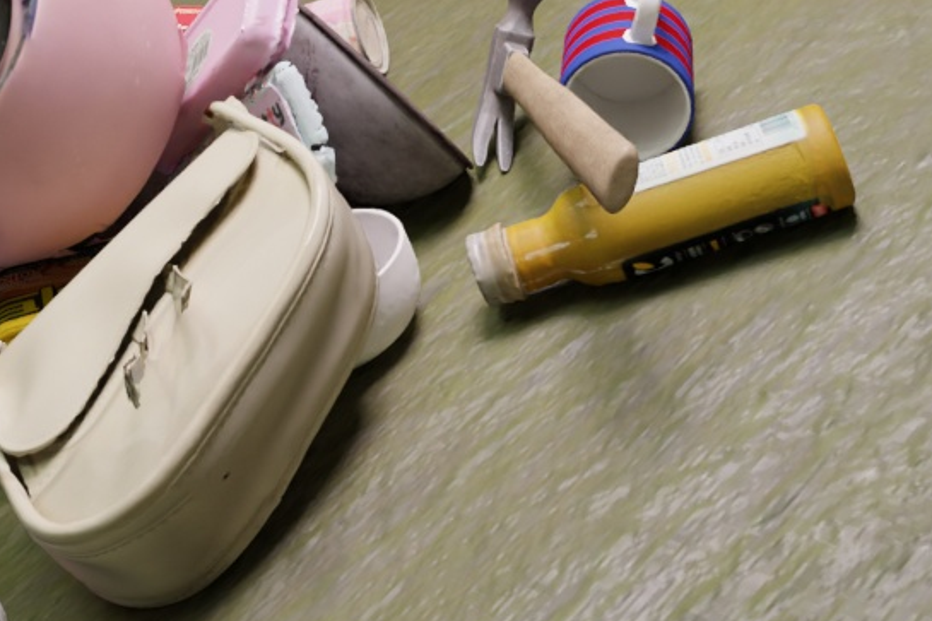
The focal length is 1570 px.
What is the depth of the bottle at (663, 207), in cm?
78.6
